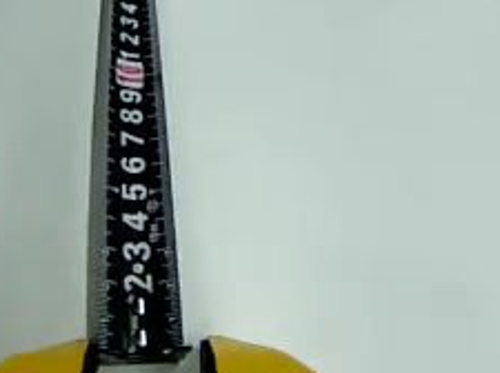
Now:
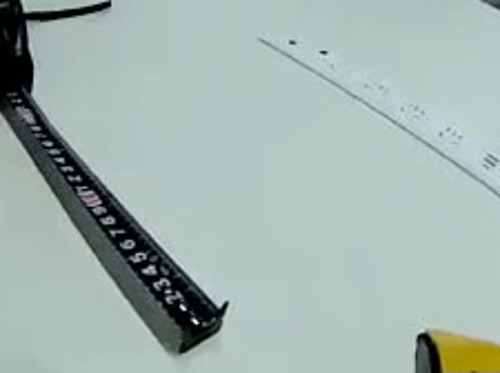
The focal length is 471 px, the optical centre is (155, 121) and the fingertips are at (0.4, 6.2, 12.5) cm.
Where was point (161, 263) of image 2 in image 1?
[158, 216]
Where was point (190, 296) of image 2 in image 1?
[160, 294]
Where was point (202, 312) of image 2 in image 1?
[162, 329]
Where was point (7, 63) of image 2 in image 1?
out of view
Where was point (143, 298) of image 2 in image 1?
[98, 255]
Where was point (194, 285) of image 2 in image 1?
[174, 279]
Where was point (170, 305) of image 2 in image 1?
[124, 291]
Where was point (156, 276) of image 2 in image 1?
[138, 235]
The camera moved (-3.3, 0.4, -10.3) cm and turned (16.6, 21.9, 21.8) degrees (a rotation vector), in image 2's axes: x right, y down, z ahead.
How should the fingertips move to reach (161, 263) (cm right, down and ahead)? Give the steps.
In image 1: (158, 216)
Lens distortion: small
Without the rotation = (158, 216) rotated by (-16.6, -21.9, -21.8) degrees = (35, 409)
Disparity in y = 409 − 263 = 146 px
Pixels from centre = 409 − 121 = 288 px
Depth = (focal length × move down − pixels from centre × move ahead) / disparity = (471 × 0.4 − 288 × (-10.3)) / 146 = (188.4 − (-2966.4)) / 146 = 3154.8 / 146 = 21.6 cm
Right of the camera ≈ 0.3 cm
Down from the camera ≈ 6.7 cm
From the fingertips = (right, down, depth) − fingertips = (0.3, 6.7, 21.6) − (0.4, 6.2, 12.5) = (-0.1, 0.5, 9.1) cm
Would closing now pinch that exact spot? no
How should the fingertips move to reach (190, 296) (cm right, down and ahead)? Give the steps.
In image 1: (160, 294)
Lens distortion: small
Without the rotation = (160, 294) rotated by (-16.6, -21.9, -21.8) degrees = (71, 504)
Disparity in y = 504 − 296 = 208 px
Pixels from centre = 504 − 121 = 383 px
Depth = (focal length × move down − pixels from centre × move ahead) / disparity = (471 × 0.4 − 383 × (-10.3)) / 208 = (188.4 − (-3944.9)) / 208 = 4133.3 / 208 = 19.9 cm
Right of the camera ≈ 1.5 cm
Down from the camera ≈ 7.8 cm
From the fingertips = (right, down, depth) − fingertips = (1.5, 7.8, 19.9) − (0.4, 6.2, 12.5) = (1.1, 1.6, 7.4) cm
Would closing now pinch that exact spot? no
